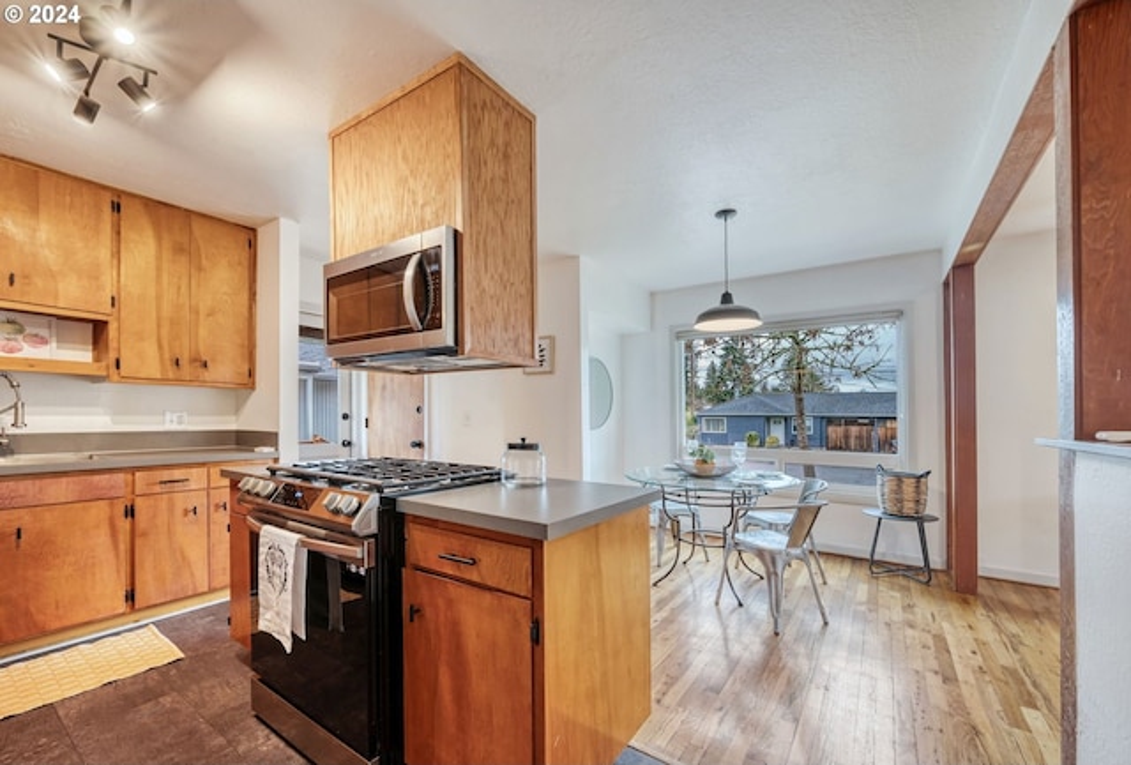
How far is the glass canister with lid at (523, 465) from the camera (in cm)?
197.1
